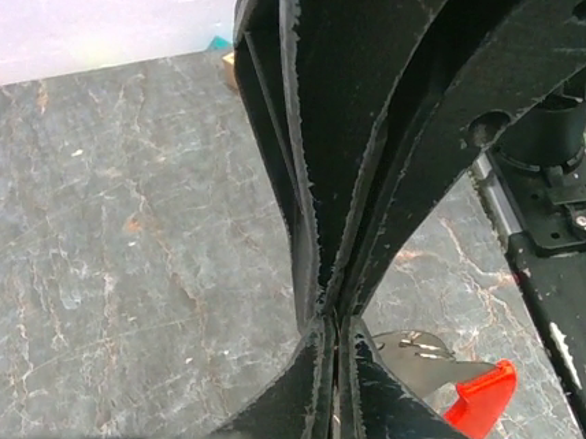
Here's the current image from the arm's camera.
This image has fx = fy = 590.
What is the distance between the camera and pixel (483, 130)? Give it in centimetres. 10.3 centimetres.
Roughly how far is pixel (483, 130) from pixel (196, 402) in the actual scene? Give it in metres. 0.294 metres.
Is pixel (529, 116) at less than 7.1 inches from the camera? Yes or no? No.
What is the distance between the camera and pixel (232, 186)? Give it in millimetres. 489 millimetres.
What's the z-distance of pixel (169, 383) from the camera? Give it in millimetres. 366 millimetres.
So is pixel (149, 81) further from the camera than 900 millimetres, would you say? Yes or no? No.
